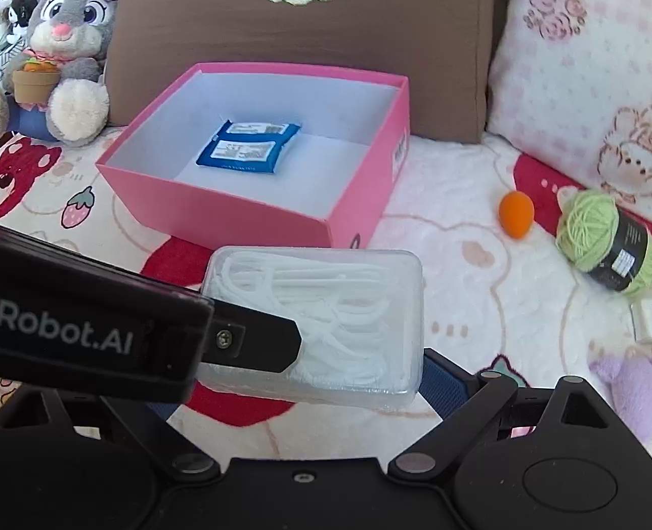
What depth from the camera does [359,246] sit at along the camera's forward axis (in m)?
0.342

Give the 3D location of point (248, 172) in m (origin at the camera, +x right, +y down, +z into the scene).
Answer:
(-0.095, -0.115, 0.450)

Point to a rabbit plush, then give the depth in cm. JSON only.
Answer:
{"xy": [64, 40], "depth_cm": 46.1}

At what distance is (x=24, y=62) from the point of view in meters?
0.438

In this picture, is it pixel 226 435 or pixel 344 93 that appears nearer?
pixel 226 435

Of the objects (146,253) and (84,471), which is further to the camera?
(146,253)

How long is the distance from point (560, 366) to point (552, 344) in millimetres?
22

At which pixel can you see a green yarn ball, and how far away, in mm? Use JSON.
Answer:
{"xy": [606, 241], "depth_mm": 277}

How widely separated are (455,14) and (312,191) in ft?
0.853

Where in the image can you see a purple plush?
(641, 390)

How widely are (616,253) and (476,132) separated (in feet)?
0.764

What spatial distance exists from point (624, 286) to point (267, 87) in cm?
45.8

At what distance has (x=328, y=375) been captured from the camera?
11.9cm

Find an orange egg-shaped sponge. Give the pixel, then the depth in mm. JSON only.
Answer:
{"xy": [517, 213], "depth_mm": 346}

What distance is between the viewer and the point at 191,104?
1.481ft

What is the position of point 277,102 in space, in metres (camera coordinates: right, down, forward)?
(-0.059, -0.205, 0.442)

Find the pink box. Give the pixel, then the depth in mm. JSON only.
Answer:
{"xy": [256, 222], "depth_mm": 298}

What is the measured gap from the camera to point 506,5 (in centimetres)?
33.4

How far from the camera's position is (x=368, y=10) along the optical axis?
0.343m

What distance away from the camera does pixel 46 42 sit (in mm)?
448

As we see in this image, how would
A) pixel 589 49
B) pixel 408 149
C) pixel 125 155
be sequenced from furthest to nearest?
pixel 408 149, pixel 125 155, pixel 589 49

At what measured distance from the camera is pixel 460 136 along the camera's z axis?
433 mm
